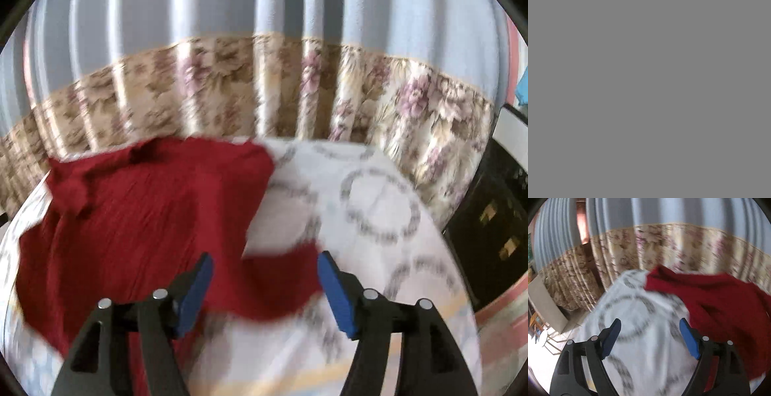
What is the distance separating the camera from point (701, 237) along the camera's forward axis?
0.442m

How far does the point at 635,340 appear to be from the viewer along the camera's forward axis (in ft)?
0.625

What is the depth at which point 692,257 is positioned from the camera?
0.518 m

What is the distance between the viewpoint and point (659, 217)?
42.6 cm

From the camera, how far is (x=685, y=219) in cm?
34.4

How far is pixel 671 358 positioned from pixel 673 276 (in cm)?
22.9

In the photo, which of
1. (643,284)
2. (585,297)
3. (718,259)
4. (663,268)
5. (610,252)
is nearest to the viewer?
(663,268)

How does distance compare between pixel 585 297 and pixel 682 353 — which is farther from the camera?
pixel 585 297

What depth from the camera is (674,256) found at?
1.692ft

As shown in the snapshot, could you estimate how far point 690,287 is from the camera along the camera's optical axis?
0.267 meters

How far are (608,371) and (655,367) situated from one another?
97mm

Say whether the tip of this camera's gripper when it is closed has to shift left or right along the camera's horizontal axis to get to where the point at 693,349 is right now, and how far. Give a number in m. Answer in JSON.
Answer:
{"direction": "right", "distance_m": 0.041}

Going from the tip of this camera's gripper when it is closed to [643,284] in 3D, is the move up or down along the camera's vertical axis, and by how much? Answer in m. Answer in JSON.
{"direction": "up", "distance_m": 0.075}

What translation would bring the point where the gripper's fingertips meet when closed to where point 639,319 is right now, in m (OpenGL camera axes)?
(-0.026, -0.027, -0.106)

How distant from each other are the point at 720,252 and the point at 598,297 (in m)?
1.200

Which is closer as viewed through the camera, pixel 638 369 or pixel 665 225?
pixel 638 369

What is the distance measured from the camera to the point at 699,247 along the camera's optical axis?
19.21 inches

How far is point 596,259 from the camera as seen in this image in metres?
0.588

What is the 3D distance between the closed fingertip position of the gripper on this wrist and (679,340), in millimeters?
102

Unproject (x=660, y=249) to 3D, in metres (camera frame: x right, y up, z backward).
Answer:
(0.074, 0.307, -0.581)

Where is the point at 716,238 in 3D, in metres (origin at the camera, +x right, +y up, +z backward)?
(0.379, 0.323, -0.354)

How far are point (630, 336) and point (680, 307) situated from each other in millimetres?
155

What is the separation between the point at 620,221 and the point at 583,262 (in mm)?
549

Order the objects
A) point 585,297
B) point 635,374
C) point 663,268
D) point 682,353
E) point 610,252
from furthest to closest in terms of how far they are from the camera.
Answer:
point 585,297 > point 610,252 > point 663,268 > point 682,353 > point 635,374

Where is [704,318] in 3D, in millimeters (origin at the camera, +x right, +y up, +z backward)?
(126, -54, -185)

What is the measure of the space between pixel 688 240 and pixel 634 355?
22.40 inches

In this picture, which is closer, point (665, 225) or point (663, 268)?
point (663, 268)
